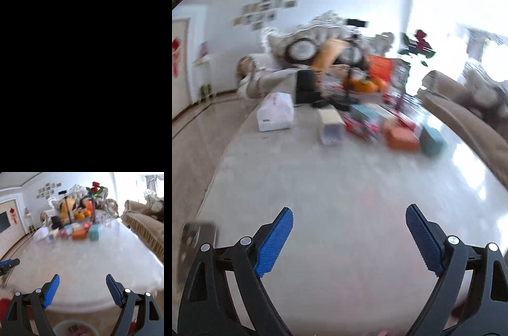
I'd like the distance from the camera to the white carton at pixel (275, 114). Roughly is fine. 0.35 m
Please compare the spot at pixel (292, 283) and the teal box at pixel (433, 141) and say which is nearer to the camera. The spot at pixel (292, 283)
At what distance from the camera does the white marble table at pixel (339, 181) appear? Roughly is fine. 0.26 m
